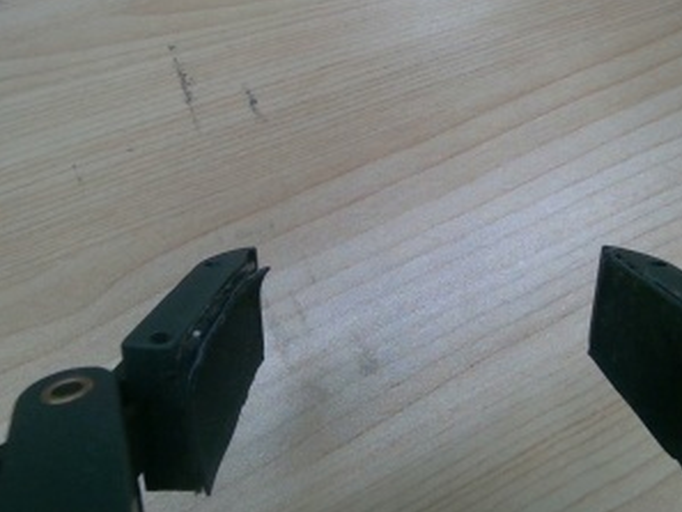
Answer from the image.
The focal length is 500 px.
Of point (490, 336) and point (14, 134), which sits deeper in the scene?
Point (14, 134)
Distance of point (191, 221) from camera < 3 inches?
No
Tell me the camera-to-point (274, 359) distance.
5.9 inches
